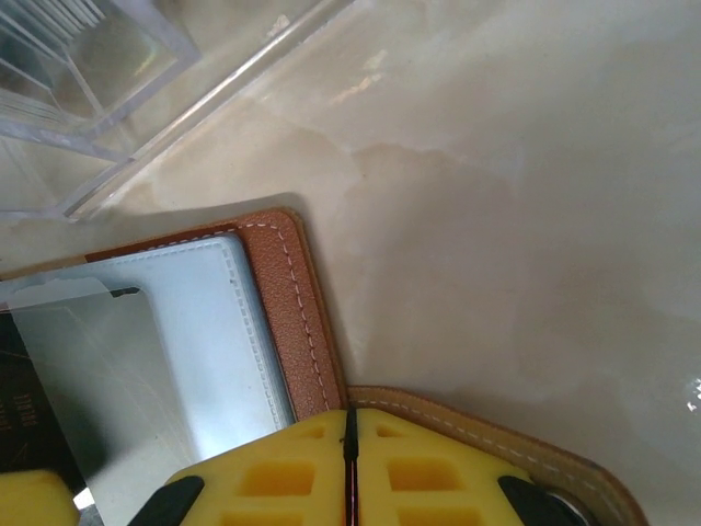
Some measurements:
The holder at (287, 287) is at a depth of 3 inches.
